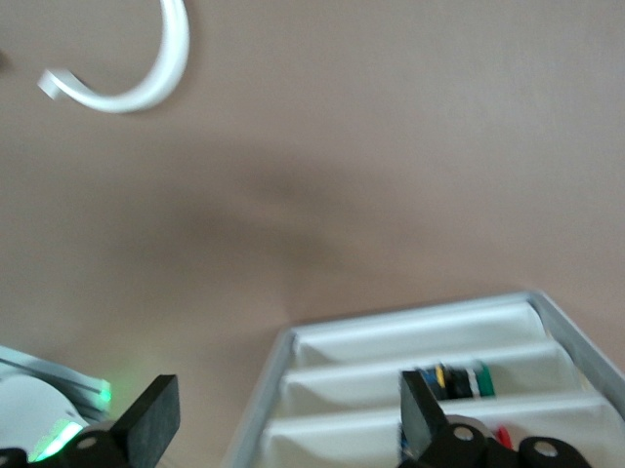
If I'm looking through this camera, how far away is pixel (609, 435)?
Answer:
24.6 centimetres
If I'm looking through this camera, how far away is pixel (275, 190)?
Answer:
40.3 centimetres
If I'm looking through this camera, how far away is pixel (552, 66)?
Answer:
32.4 centimetres
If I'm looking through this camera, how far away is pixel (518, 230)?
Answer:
37.4 centimetres
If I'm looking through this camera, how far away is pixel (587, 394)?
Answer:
25.8 centimetres
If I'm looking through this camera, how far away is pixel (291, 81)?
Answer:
36.4 centimetres
